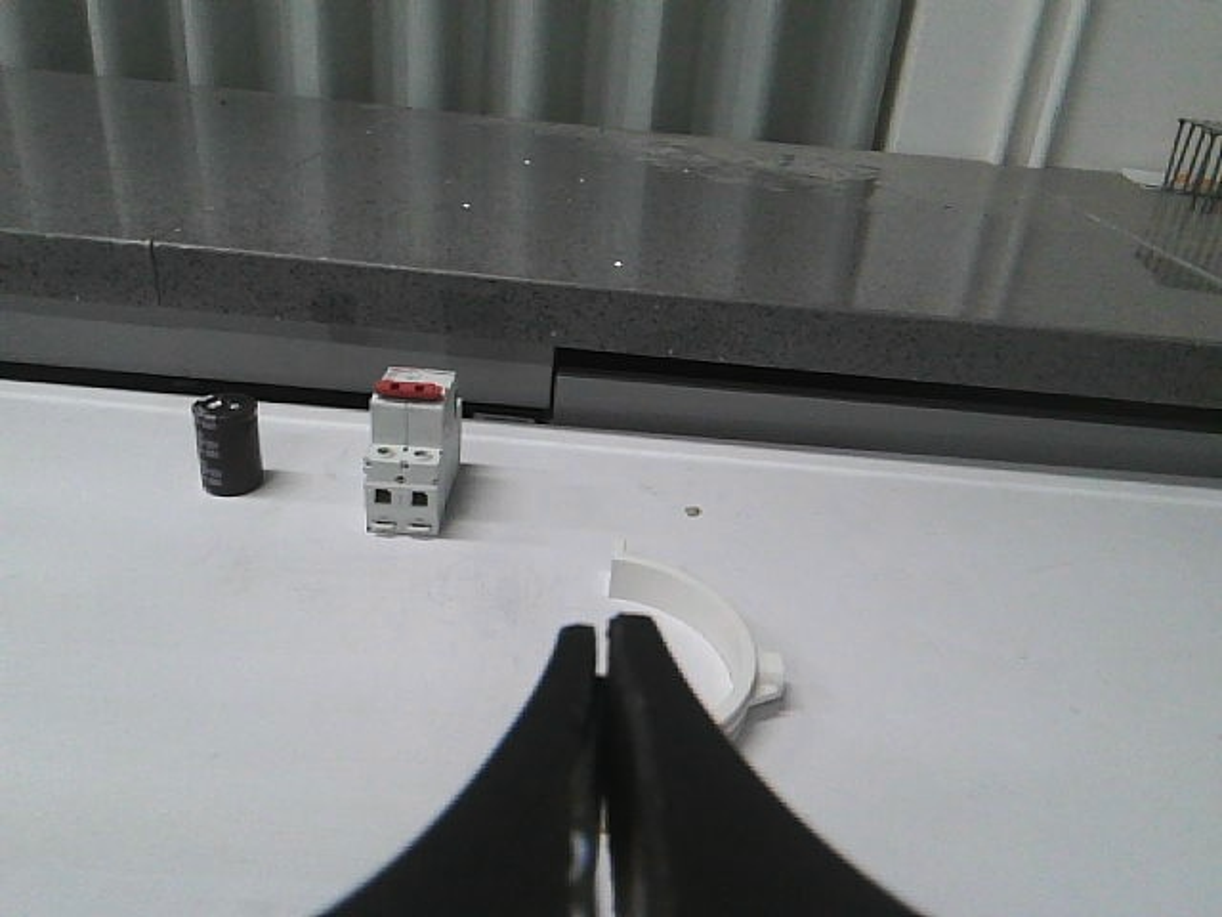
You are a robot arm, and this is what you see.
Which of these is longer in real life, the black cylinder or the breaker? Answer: breaker
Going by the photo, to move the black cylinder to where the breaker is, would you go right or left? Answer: right
